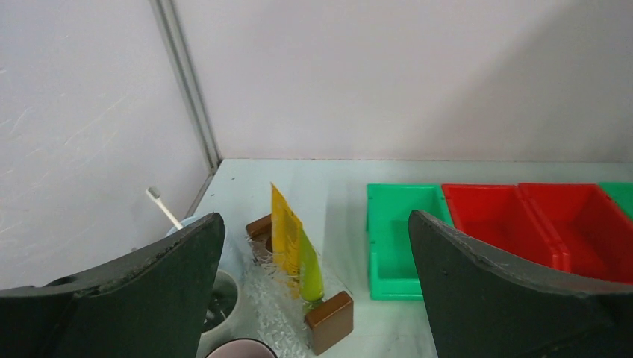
The distance between the lens and point x=393, y=121 is 67.4 centimeters.
In this image, the depth of point x=404, y=298 is roughly 43.0 centimeters.
In this image, the depth of point x=487, y=139 is roughly 68.1 centimeters.
Seen from the camera, point x=416, y=197 lies at a depth of 53.6 centimeters.
